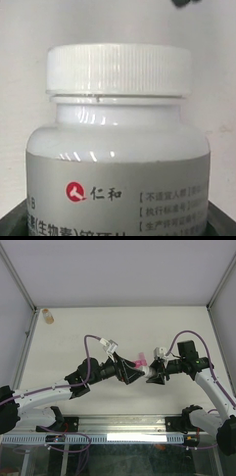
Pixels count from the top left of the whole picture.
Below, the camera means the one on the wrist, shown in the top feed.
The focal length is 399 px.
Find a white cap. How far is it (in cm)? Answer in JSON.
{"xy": [119, 69], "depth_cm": 9.0}
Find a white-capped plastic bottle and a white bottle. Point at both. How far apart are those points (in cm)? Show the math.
White-capped plastic bottle: at (118, 182), depth: about 8.9 cm
White bottle: at (119, 213), depth: about 9.0 cm
Offset across the image: about 0.7 cm
Depth offset = 9.0 - 8.9 = 0.1 cm
Total distance = sqrt(offset across the image^2 + depth offset^2) = sqrt(0.7^2 + 0.1^2) = 0.7 cm
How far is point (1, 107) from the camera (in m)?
0.351
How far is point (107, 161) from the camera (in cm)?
8.8
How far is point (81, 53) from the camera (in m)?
0.091
